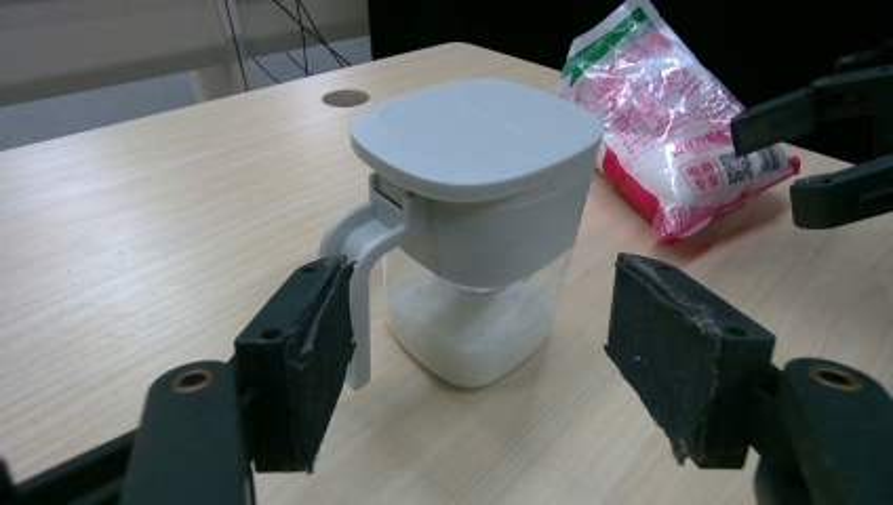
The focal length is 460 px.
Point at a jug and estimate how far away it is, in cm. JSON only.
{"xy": [474, 148], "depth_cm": 15.1}
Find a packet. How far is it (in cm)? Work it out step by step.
Position in the image: (634, 76)
Edges: (606, 175), (716, 79)
Size in pixels = sqrt((716 - 606)^2 + (175 - 79)^2) = 146 px
Physical size ≈ 11.4 cm
Depth = focal length * physical size / size in pixels = 460 * 11.4 / 146 = 35.9 cm
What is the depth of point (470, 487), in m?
0.18
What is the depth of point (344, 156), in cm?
38.2
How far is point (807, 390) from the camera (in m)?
0.06
